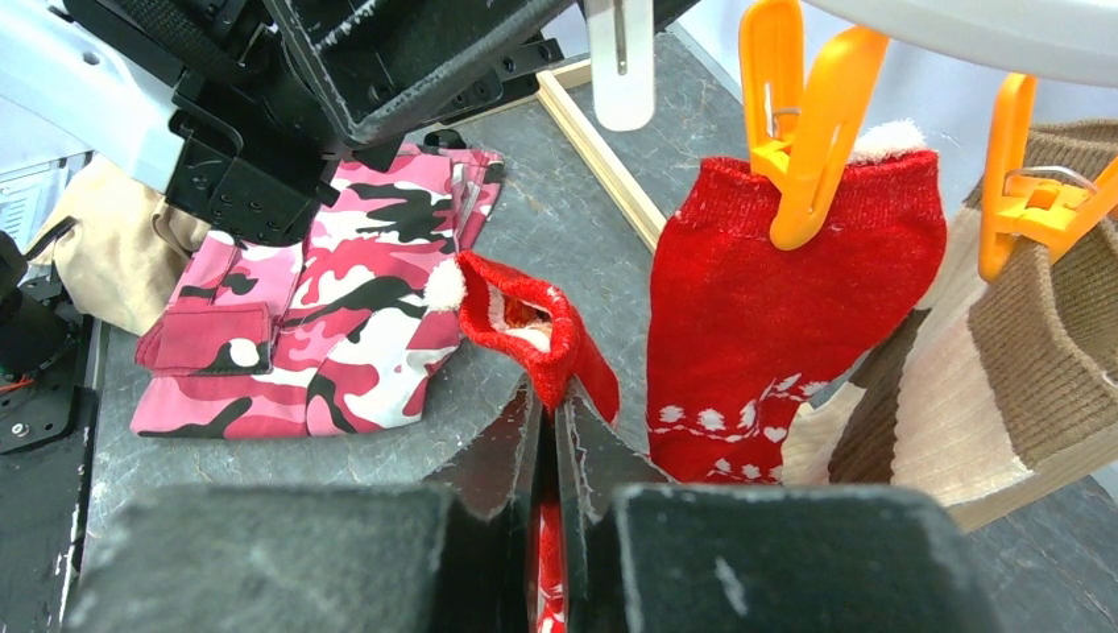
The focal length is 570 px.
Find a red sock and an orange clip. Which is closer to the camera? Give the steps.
Red sock: at (770, 315), depth ≈ 16.5 cm
Orange clip: at (802, 119), depth ≈ 11.6 cm
Comparison: 11.6 < 16.5
Closer: orange clip
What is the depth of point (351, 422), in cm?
43.8
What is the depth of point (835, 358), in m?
0.179
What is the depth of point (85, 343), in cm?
52.4
